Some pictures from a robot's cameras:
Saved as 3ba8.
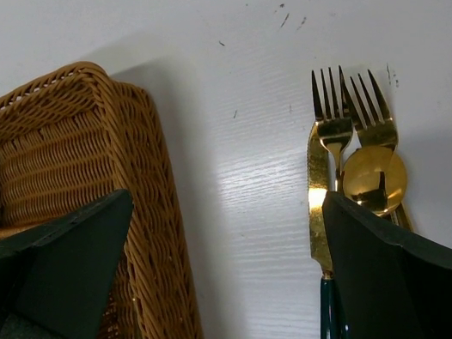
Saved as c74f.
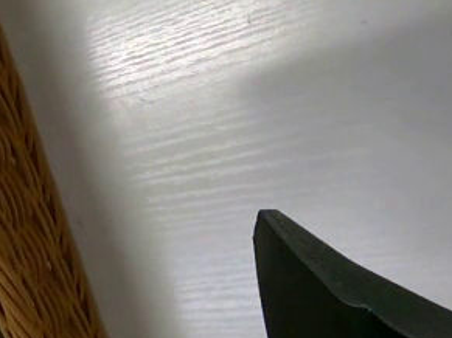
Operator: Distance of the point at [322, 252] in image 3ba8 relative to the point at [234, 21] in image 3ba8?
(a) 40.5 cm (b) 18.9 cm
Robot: b
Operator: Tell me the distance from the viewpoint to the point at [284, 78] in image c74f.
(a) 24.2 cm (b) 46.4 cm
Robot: a
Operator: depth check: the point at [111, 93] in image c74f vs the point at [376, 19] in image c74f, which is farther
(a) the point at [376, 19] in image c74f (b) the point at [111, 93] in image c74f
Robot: b
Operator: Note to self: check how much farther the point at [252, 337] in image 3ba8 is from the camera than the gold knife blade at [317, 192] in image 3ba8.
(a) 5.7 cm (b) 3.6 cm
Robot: b
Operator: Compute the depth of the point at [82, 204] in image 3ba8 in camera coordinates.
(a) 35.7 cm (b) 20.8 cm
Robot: a
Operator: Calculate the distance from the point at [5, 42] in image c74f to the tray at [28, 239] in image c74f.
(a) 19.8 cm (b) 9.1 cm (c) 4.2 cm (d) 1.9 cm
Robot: b
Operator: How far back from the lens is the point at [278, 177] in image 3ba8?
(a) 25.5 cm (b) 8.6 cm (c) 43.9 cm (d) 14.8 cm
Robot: a
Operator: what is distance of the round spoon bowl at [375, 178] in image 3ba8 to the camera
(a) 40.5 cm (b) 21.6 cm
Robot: b
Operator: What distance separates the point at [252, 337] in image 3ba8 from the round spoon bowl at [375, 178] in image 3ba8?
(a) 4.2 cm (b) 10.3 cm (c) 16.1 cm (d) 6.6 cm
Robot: c
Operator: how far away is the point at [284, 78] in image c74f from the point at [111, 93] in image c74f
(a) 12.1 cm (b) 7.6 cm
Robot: b
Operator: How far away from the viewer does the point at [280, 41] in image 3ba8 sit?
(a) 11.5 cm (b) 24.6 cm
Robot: b
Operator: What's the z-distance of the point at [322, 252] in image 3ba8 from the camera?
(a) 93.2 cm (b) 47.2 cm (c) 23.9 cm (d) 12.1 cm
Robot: c
